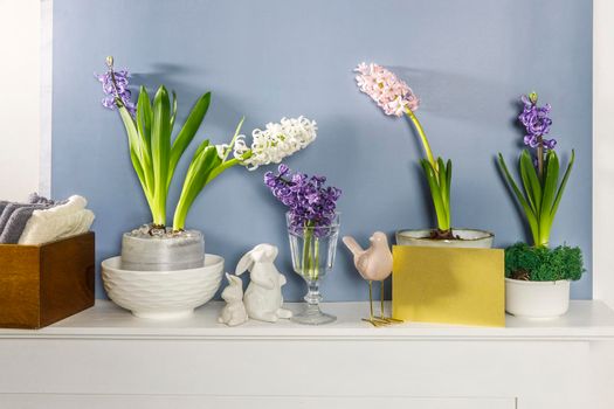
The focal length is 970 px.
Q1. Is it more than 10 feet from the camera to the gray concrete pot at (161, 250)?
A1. No.

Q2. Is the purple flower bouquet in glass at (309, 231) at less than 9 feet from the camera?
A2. Yes.

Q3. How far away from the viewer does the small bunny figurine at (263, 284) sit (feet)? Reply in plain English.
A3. I'd estimate 4.6 feet.

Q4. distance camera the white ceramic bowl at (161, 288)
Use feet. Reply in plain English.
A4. Around 4.5 feet.

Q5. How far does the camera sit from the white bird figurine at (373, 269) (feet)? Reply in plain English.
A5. It's roughly 4.5 feet from the lens.

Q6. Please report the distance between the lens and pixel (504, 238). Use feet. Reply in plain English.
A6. The camera is 5.0 feet from pixel (504, 238).

